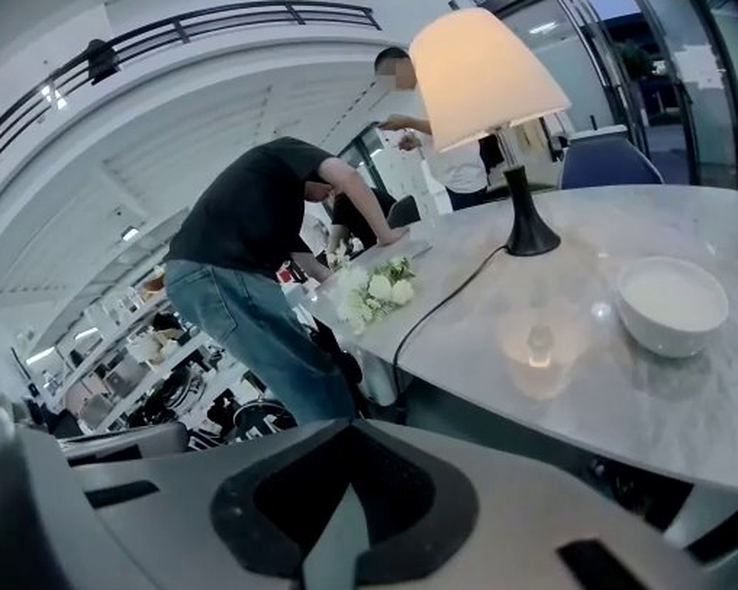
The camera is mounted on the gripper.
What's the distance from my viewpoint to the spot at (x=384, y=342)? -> Its depth is about 306mm.
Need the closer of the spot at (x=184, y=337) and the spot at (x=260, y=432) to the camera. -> I'd say the spot at (x=260, y=432).
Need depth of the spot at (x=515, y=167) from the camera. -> Depth: 286mm.
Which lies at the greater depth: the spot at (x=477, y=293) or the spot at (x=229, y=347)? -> The more distant is the spot at (x=229, y=347).
